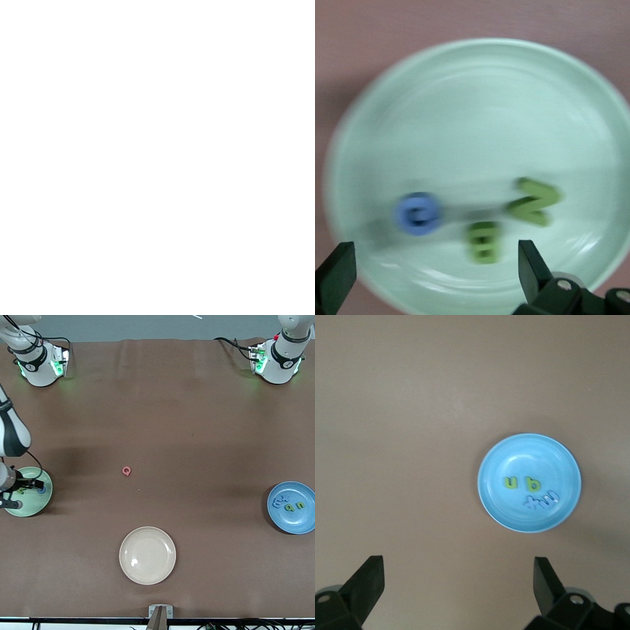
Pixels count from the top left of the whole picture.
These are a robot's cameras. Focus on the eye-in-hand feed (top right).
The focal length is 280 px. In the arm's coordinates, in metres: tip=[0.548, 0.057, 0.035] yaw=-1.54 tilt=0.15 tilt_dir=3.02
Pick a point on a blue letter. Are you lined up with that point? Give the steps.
Blue letter: at (416, 213)
Going straight down, the gripper lands at: (440, 216)
Error right in the image: about -0.017 m
Error up in the image: about 0.004 m
Image right, in the arm's axes = (cos(yaw), sin(yaw)) = (cos(-1.54), sin(-1.54)) = (0.031, -1.000)
Image up, in the arm's axes = (-sin(yaw), cos(yaw)) = (1.000, 0.031)
Move = error right * image right + error up * image up = -0.017 * (0.031, -1.000) + 0.004 * (1.000, 0.031) = (0.003, 0.017) m
Goal = tip + move = (0.548, 0.057) + (0.003, 0.017) = (0.551, 0.074) m
Distance to move = sqrt(0.003^2 + 0.017^2) = 0.017 m
Lined up (within 0.02 m)? 0.017 < 0.02, so yes
